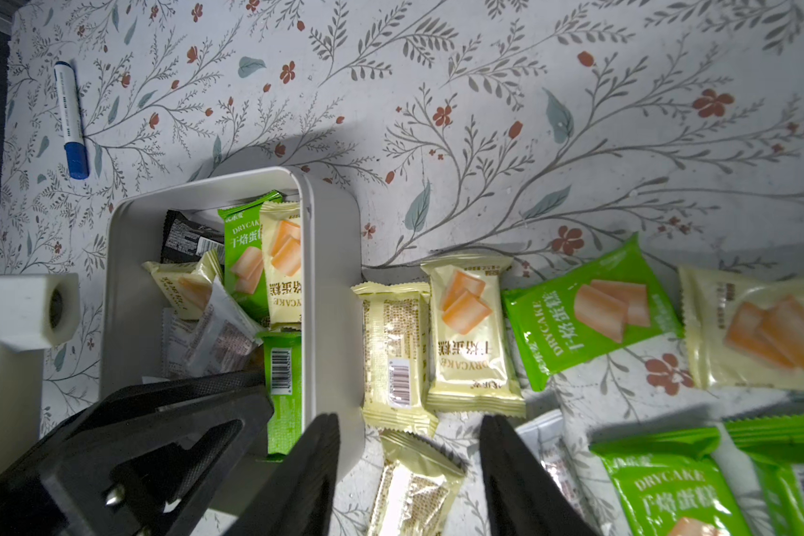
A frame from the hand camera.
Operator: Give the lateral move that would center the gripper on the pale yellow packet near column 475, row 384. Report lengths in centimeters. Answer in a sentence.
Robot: With respect to the gripper tips, the lateral displacement of the pale yellow packet near column 475, row 384 is 3.4 centimeters to the right.
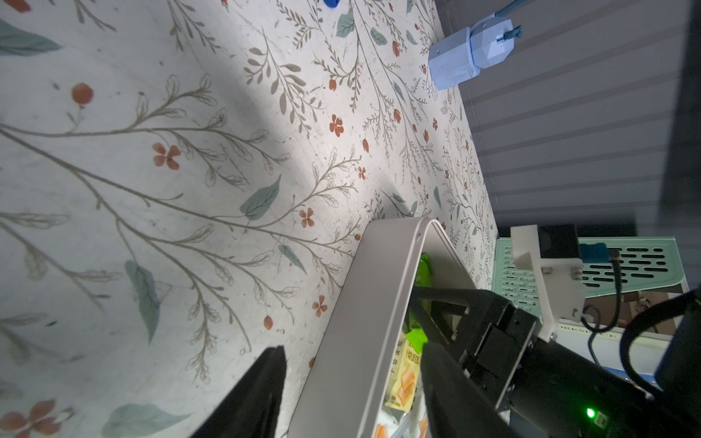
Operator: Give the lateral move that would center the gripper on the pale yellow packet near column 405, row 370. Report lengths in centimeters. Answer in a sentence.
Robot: With respect to the gripper tips, the lateral displacement of the pale yellow packet near column 405, row 370 is 5.3 centimeters to the right.
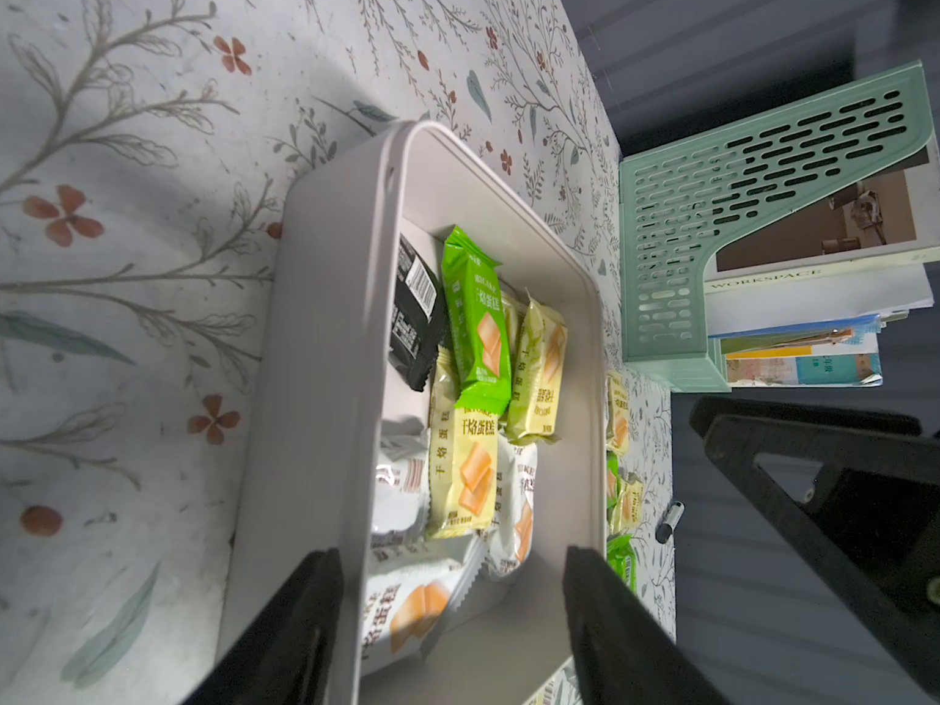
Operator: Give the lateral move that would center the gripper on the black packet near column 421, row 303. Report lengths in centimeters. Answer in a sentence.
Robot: With respect to the gripper tips, the lateral displacement of the black packet near column 421, row 303 is 1.1 centimeters to the left.
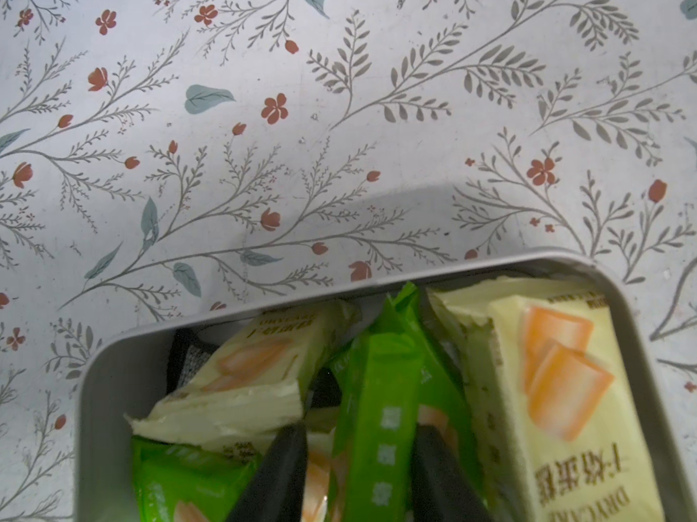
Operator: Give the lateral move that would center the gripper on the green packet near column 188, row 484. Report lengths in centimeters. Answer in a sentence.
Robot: With respect to the gripper tips, the lateral displacement of the green packet near column 188, row 484 is 5.5 centimeters to the left.
